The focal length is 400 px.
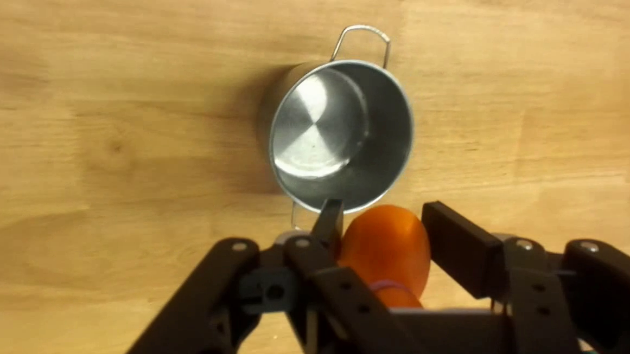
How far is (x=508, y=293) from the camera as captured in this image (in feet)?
0.312

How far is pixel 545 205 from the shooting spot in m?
0.403

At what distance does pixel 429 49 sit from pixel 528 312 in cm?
26.5

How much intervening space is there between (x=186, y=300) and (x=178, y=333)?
0.036ft

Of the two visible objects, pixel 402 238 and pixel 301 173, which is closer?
pixel 402 238

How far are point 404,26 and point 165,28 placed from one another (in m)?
0.172

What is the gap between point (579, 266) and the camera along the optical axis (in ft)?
0.375

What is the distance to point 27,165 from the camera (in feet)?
0.852

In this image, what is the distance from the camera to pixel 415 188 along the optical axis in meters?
0.353

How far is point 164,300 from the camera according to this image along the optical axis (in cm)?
31.8

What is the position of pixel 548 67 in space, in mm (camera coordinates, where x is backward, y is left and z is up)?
(-352, -204, 96)

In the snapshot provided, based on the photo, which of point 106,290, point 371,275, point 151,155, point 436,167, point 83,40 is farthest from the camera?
point 436,167

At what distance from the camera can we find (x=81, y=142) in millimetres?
264

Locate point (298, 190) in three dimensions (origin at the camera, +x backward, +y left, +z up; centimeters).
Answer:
(-28.3, 1.2, -1.0)

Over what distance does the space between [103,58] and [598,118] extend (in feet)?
1.408

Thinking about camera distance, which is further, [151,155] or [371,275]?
[151,155]

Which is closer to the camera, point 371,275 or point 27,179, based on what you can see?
point 371,275

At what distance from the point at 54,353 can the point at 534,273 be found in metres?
0.347

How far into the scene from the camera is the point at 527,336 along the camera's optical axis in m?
0.078

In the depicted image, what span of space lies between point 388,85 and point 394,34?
0.216ft

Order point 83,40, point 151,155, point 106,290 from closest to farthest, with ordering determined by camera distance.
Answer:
point 83,40 < point 151,155 < point 106,290

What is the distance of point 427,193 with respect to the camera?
1.174ft

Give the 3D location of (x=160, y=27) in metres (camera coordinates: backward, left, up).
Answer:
(-0.257, 0.100, 0.097)
